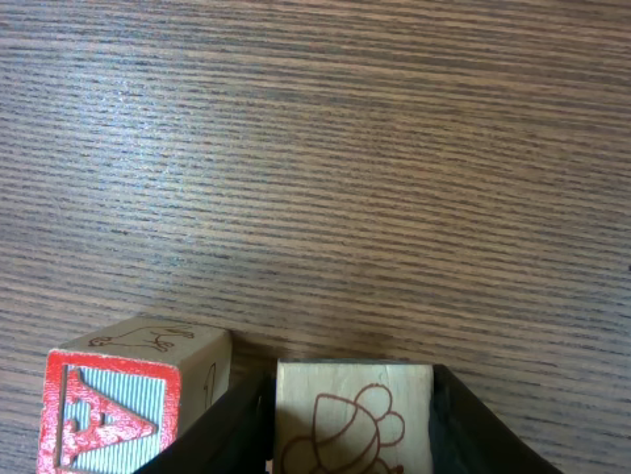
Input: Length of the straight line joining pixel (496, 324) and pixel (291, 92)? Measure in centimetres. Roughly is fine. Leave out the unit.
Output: 8
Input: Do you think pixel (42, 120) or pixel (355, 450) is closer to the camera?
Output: pixel (355, 450)
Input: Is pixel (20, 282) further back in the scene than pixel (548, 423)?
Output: Yes
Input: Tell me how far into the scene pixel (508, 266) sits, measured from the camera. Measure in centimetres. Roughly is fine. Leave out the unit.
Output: 11
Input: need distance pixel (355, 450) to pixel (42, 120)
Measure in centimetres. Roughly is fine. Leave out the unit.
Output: 12
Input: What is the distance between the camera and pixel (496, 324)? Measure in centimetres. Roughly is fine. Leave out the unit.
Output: 11
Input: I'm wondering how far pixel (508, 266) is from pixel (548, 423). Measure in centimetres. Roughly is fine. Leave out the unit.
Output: 4
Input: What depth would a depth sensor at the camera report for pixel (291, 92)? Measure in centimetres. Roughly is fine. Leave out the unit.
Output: 11
